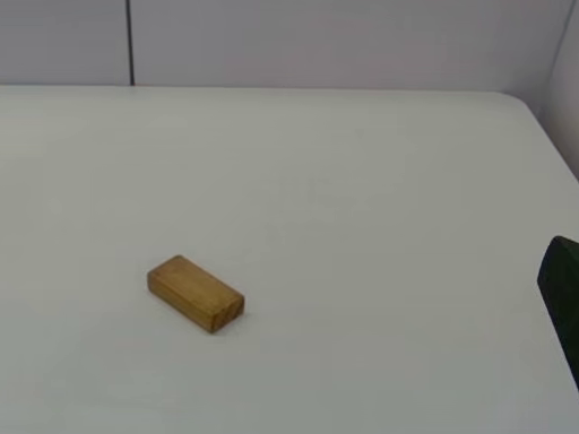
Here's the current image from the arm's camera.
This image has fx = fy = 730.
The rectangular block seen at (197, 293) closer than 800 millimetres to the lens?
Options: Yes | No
Yes
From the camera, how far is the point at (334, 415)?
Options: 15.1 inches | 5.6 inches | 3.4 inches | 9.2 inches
15.1 inches
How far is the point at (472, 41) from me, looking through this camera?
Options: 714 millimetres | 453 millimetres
714 millimetres
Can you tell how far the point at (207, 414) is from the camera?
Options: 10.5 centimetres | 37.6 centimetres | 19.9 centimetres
37.6 centimetres
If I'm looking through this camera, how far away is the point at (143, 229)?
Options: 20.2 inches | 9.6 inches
20.2 inches
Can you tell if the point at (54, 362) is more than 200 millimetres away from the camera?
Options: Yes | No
Yes
